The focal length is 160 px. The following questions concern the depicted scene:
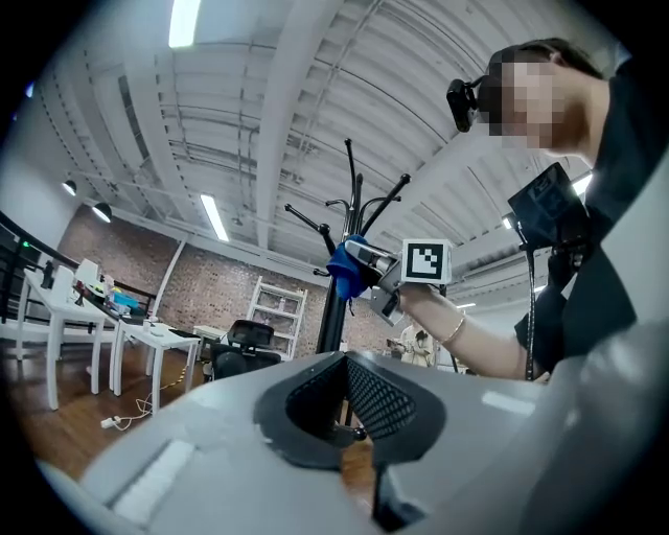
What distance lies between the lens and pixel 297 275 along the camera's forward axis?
378.5 centimetres

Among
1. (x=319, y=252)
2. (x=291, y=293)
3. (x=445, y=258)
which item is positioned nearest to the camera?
(x=445, y=258)

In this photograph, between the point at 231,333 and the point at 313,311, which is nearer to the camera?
the point at 231,333

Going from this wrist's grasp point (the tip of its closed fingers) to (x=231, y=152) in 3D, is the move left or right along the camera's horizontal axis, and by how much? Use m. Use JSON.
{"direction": "left", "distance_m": 1.400}

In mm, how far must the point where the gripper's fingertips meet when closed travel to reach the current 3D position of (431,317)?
176

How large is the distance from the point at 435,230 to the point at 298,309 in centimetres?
316.6

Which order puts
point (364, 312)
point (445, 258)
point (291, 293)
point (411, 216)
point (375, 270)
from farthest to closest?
point (364, 312)
point (291, 293)
point (411, 216)
point (375, 270)
point (445, 258)

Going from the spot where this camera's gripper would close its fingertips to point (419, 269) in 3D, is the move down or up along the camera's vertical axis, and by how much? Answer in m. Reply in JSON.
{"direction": "up", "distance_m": 0.059}

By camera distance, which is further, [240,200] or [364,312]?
[364,312]

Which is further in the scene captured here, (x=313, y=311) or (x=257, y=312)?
(x=313, y=311)

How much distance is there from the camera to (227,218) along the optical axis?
9.353 ft

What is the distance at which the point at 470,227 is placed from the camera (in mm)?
2002

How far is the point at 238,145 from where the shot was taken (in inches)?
56.40

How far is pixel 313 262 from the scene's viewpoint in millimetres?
4092

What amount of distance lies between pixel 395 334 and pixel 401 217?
3.708 meters

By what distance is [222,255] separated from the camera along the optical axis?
10.390 feet

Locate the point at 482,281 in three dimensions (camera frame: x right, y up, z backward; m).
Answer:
(3.205, -0.202, -2.824)

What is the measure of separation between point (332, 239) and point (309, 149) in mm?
1777

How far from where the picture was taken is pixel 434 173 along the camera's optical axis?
1.275 m

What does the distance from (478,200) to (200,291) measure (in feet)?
16.893

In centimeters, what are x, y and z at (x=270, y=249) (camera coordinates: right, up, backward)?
(-178.9, 60.5, -385.4)

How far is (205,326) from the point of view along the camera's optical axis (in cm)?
251.3

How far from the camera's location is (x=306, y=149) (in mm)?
1499

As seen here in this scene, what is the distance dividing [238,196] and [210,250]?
169.1 centimetres

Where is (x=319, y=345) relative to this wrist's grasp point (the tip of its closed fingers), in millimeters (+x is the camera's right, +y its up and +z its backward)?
(-51, -101, -205)

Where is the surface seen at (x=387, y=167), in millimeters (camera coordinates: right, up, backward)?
(540, 1191, -1553)

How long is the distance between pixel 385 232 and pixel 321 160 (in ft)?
5.067
